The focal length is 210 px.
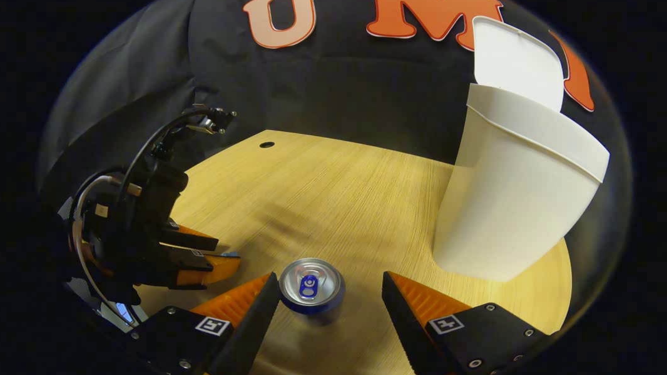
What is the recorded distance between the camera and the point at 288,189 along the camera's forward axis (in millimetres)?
441

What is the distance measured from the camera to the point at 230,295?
9.9 centimetres

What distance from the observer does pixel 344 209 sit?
387 mm

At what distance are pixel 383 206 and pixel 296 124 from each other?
19.17 inches

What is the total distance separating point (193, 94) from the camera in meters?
0.53

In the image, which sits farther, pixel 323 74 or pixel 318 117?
pixel 318 117

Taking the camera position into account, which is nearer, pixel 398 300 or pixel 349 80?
pixel 398 300

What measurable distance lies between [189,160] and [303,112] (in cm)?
47.4

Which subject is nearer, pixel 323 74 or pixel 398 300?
pixel 398 300

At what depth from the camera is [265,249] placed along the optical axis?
0.30 metres

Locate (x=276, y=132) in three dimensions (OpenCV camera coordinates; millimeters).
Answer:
(-223, -251, 749)

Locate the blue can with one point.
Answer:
[311,290]

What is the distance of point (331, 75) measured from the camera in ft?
1.57

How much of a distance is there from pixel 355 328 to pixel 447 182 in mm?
433

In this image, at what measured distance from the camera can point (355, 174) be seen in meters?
0.49

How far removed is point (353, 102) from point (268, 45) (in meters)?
0.35

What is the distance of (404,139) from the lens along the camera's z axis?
549mm

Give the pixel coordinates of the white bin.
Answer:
[509, 205]

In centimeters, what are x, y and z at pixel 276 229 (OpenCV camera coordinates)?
(-10.2, 8.4, 34.1)
